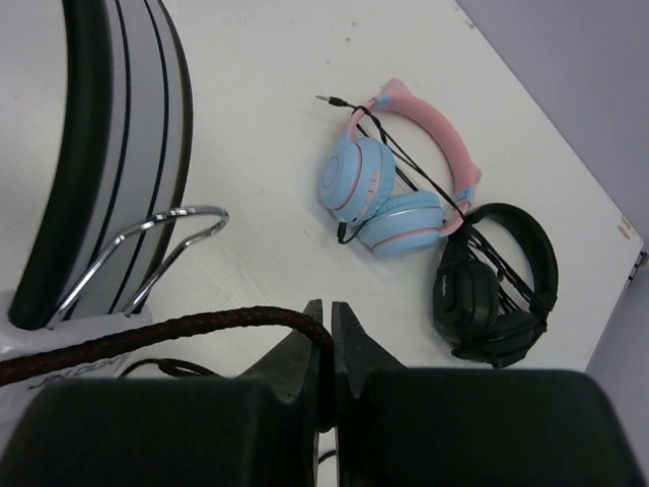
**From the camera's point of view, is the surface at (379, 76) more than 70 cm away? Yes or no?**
No.

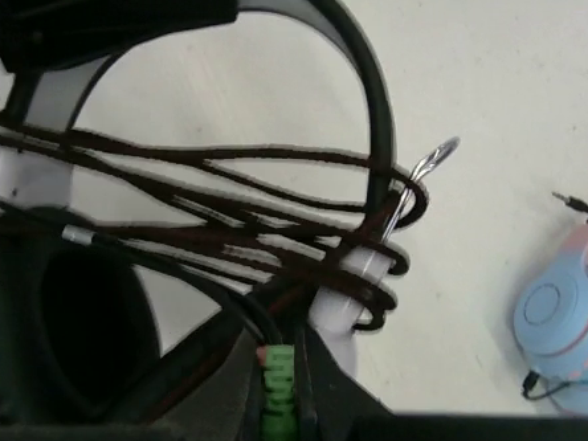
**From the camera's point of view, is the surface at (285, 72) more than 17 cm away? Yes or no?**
Yes.

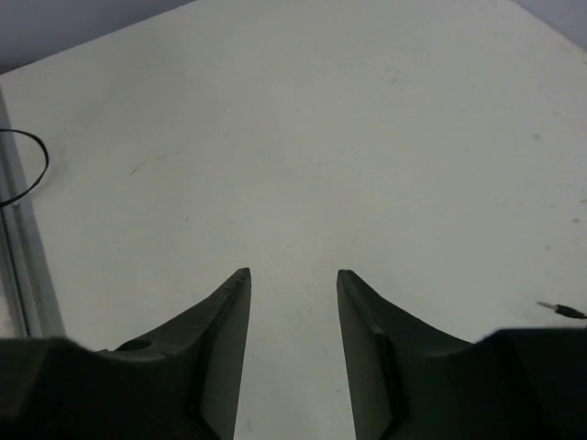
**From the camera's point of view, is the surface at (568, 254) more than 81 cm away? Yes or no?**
No.

